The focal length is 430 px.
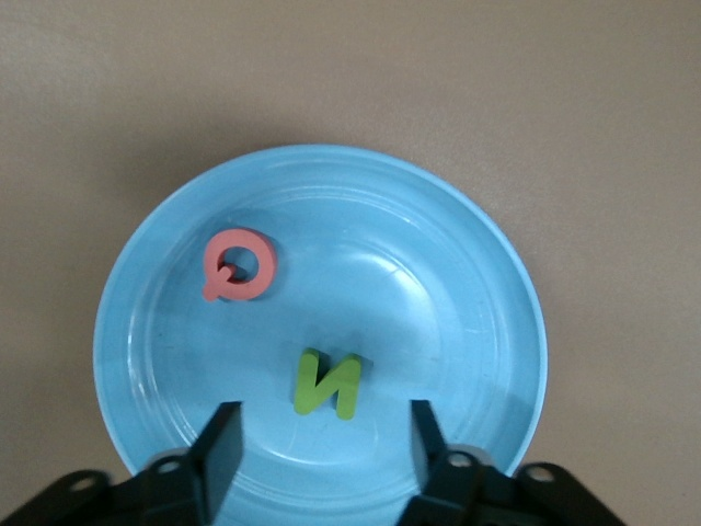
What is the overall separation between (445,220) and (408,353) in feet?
0.217

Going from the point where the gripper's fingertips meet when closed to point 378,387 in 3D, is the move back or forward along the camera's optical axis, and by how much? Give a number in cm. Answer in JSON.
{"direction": "forward", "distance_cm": 4.2}

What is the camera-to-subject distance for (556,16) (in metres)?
0.182

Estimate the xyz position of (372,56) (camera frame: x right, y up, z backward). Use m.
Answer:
(0.009, 0.091, -0.185)

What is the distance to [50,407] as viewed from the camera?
0.693 ft

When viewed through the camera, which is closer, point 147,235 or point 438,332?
point 147,235

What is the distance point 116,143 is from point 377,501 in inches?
8.24

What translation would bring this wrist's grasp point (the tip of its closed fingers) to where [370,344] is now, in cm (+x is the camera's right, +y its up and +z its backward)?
(1.9, 2.2, -3.8)

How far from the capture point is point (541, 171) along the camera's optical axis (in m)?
0.194

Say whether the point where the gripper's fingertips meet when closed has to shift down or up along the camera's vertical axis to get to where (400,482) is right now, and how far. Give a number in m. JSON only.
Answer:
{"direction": "down", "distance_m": 0.047}

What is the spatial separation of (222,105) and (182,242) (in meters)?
0.063

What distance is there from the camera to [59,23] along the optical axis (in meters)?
0.181

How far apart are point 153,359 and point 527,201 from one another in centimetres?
18.8

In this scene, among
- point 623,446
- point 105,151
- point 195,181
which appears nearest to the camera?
point 195,181

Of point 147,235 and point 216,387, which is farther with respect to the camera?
point 216,387

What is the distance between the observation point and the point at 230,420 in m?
0.141

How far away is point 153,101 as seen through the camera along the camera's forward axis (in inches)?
7.37

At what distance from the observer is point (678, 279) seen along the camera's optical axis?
203 mm

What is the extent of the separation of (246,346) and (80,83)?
0.139 m

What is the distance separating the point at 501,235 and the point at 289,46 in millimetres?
121

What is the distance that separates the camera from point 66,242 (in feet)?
0.648

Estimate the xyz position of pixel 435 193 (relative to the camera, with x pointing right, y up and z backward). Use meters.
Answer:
(0.034, 0.029, -0.174)

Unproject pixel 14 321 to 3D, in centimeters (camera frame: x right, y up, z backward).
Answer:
(-16.4, -2.8, -20.4)

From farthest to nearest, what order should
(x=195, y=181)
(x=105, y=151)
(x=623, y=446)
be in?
(x=623, y=446)
(x=105, y=151)
(x=195, y=181)

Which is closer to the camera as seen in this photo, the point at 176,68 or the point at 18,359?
the point at 176,68

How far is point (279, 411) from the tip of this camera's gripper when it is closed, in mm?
51

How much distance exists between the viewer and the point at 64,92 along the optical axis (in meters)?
0.186
